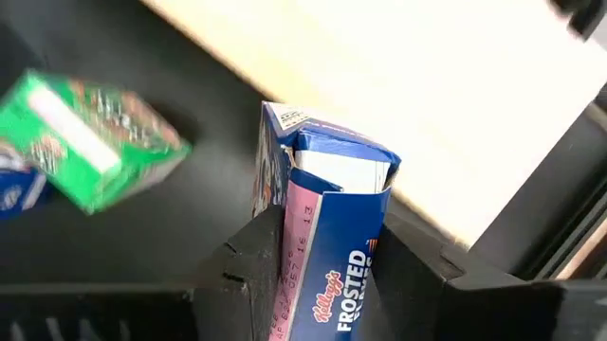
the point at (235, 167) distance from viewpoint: 30.1 cm.
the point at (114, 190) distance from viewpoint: 18.5 cm.
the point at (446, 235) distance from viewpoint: 28.4 cm.
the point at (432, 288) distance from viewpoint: 6.2 cm.
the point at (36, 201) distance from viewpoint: 27.6 cm.
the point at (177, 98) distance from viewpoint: 29.0 cm.
